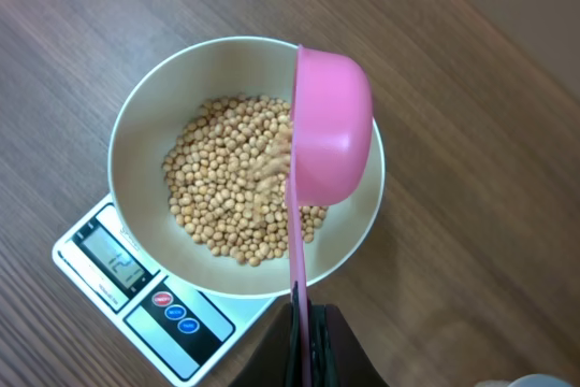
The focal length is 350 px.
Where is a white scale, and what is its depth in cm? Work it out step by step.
Position in the image: (183, 324)
Edges: (88, 212), (230, 347)
Size in pixels = √((230 − 88)² + (347 − 212)²) = 196 px
Physical size ≈ 15.3 cm
Distance from the camera = focal length × physical size ÷ size in pixels = 350 × 15.3 ÷ 196 = 27.3 cm
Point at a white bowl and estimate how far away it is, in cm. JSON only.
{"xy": [229, 66], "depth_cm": 24.5}
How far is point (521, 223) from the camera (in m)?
0.347
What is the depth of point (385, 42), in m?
0.371
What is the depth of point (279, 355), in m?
0.065
